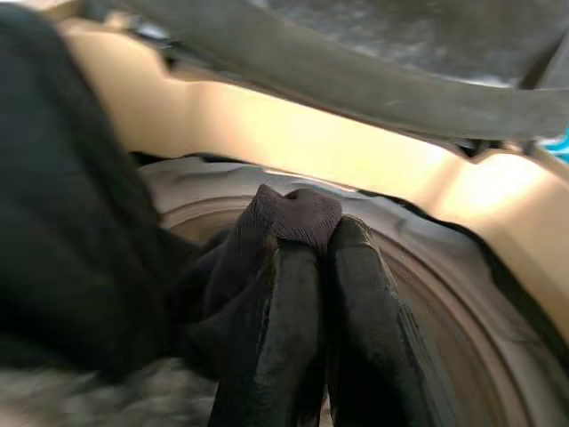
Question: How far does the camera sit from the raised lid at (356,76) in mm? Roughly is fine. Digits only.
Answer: 316

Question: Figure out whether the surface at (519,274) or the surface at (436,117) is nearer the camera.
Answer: surface at (436,117)

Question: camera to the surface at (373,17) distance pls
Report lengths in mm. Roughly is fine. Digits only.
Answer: 300

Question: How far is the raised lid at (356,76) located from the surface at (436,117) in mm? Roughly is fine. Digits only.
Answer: 91

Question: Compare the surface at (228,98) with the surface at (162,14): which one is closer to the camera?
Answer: surface at (162,14)

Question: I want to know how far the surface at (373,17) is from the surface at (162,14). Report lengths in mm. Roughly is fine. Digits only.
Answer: 171

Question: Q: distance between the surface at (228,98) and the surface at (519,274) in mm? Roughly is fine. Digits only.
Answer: 364

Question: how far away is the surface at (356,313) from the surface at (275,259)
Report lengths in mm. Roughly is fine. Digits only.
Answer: 19

